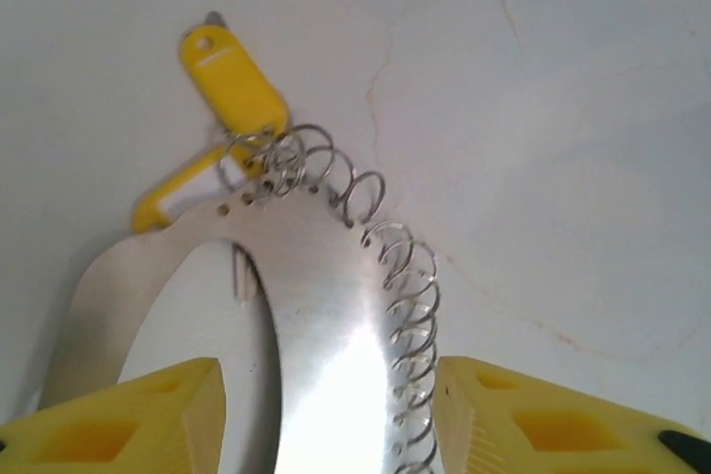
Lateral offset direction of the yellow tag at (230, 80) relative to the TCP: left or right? Left.
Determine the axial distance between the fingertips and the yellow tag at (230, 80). 0.114 m.
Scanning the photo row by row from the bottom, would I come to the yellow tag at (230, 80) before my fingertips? No.
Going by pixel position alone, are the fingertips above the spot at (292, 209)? No.
